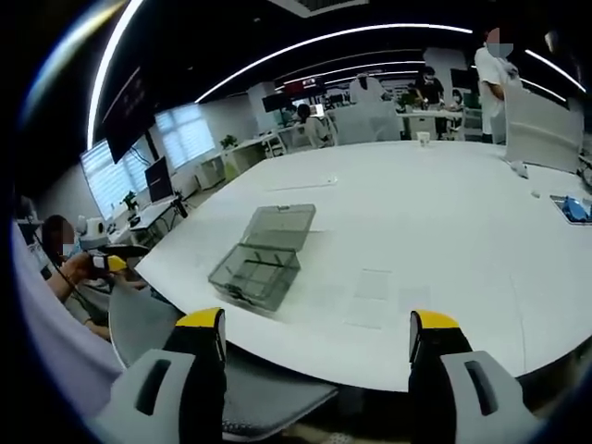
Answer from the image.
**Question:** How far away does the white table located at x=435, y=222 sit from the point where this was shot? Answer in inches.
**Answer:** 14.8 inches

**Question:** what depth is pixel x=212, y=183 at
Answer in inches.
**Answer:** 173.1 inches

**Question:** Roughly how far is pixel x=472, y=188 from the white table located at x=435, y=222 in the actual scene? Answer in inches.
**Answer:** 9.8 inches

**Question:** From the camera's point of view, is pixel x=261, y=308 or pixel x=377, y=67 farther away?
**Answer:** pixel x=377, y=67

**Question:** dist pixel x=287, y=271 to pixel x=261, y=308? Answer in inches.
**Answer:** 3.3 inches

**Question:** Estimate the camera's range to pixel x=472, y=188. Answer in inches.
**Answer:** 17.2 inches

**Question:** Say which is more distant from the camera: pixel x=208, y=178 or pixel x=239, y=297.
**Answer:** pixel x=208, y=178

